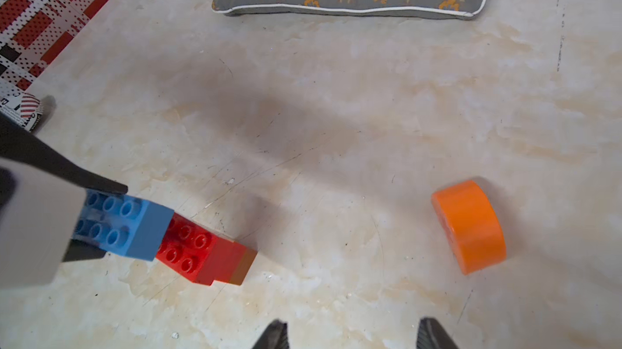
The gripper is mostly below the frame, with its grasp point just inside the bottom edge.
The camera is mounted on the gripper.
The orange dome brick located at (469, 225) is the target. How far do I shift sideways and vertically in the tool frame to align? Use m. You'd move 0.085 m right and 0.035 m down.
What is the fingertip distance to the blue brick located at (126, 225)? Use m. 0.153 m from the fingertips.
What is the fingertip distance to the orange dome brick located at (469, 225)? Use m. 0.145 m from the fingertips.
